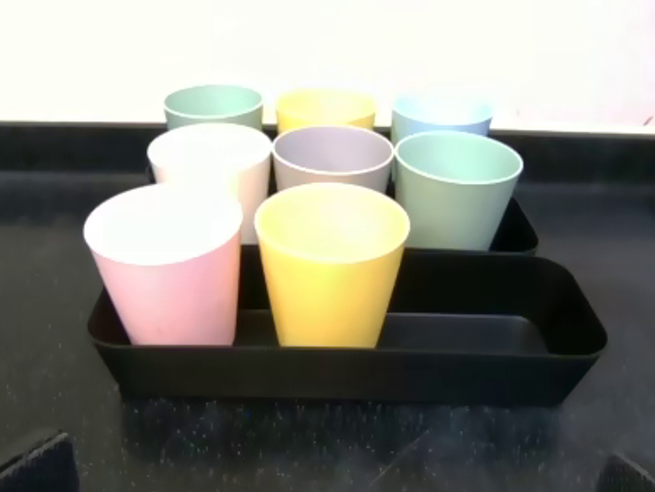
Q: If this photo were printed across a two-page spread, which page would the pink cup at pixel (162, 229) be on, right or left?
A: left
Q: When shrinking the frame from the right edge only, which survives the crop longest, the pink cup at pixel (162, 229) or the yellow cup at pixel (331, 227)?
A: the pink cup
